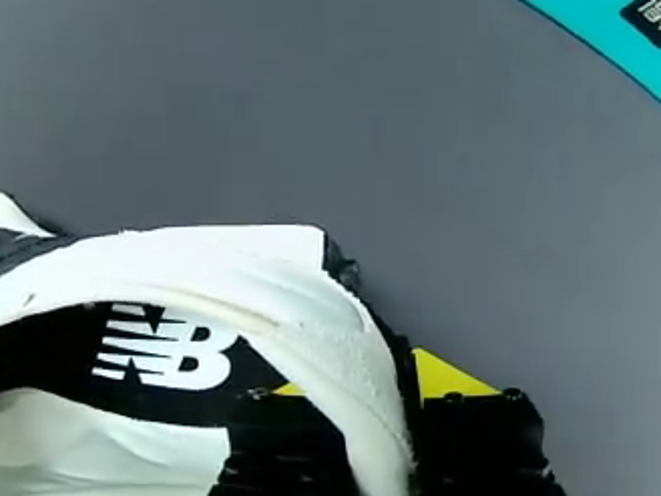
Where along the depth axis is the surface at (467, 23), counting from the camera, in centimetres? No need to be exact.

about 26 centimetres

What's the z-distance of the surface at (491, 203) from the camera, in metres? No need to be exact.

about 0.25 metres

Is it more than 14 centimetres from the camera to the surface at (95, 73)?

yep

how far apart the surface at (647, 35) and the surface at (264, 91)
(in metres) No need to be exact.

about 0.30 metres

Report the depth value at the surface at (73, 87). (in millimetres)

about 207 millimetres

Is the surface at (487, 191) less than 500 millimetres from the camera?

yep

